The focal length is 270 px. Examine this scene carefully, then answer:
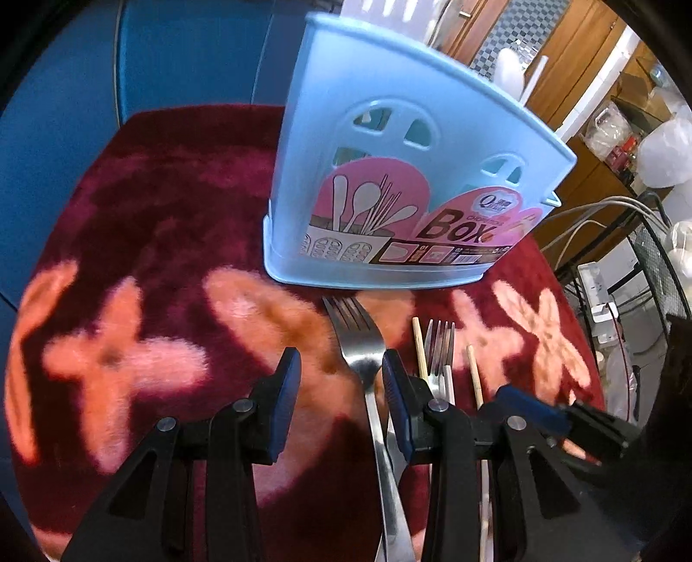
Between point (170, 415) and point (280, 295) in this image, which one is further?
point (280, 295)

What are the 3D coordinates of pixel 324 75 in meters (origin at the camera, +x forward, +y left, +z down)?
(0.064, 0.006, -0.068)

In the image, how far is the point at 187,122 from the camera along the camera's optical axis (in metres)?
0.219

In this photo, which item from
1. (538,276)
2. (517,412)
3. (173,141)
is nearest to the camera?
(517,412)

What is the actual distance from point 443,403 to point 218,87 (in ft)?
2.572

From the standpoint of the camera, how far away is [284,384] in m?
0.092

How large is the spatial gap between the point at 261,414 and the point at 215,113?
330 mm

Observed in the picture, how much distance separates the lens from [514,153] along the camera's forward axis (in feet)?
0.296

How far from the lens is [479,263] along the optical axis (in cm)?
19.0

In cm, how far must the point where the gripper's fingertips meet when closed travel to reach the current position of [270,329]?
4.2

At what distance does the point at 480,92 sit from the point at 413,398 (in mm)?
111

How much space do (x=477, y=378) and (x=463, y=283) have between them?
3.40 inches

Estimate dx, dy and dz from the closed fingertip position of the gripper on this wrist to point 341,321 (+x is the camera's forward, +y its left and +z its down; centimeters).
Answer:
(1.8, 0.2, -1.6)

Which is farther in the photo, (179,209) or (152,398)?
(179,209)

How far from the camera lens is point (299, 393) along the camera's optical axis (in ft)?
0.405

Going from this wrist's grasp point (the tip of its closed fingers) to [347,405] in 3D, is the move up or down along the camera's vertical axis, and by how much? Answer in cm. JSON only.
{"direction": "down", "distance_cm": 2.5}

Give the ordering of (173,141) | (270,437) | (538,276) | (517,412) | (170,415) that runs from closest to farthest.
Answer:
(270,437) → (170,415) → (517,412) → (173,141) → (538,276)

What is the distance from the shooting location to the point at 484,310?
203mm

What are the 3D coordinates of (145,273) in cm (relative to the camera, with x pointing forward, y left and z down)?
(12.7, 11.9, -0.9)

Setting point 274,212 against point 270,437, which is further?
point 274,212

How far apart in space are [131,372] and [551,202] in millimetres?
265

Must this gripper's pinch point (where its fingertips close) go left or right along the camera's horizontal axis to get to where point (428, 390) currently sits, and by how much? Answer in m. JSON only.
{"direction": "right", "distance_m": 0.030}

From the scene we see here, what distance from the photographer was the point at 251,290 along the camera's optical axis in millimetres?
148

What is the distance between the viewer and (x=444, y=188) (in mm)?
106

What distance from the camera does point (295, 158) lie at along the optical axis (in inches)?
3.73

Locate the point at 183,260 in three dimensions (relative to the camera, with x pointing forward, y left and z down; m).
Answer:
(0.142, 0.099, -0.018)
